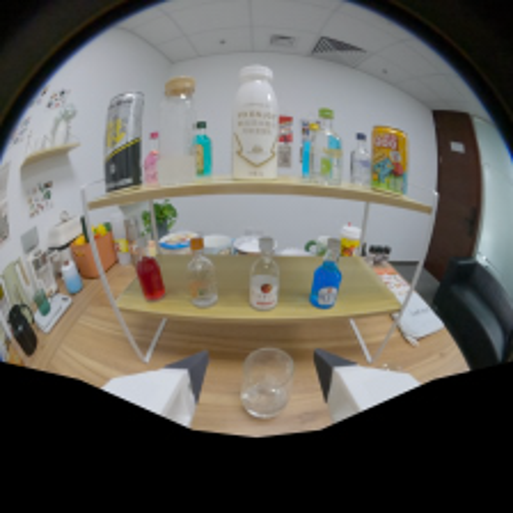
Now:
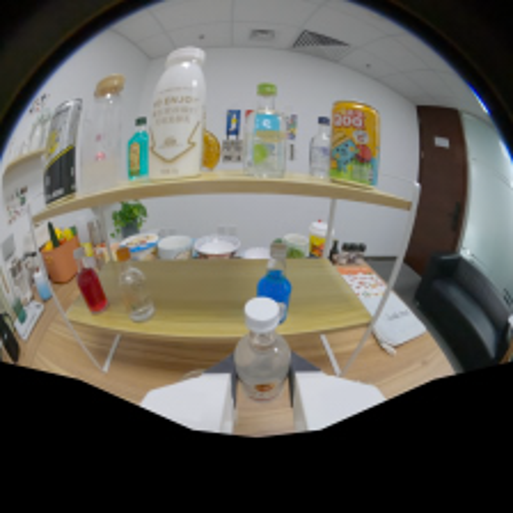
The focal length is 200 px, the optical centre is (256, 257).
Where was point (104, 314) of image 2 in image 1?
[161, 302]
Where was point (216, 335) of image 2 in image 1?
[277, 316]
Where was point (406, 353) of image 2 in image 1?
[427, 346]
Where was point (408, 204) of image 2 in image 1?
[429, 209]
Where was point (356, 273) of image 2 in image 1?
[381, 274]
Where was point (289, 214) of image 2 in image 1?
[315, 218]
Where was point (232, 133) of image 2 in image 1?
hidden
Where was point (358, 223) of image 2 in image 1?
[381, 228]
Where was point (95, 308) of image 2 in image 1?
[152, 295]
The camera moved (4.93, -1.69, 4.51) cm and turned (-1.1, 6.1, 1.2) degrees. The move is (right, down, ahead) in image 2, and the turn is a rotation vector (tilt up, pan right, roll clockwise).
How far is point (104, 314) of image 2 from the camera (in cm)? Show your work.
In image 1: (161, 302)
Lens distortion: too large to triangulate
Depth: about 21.9 cm
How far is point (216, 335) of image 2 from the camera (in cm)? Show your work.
In image 1: (277, 316)
Lens distortion: too large to triangulate
Depth: about 21.9 cm
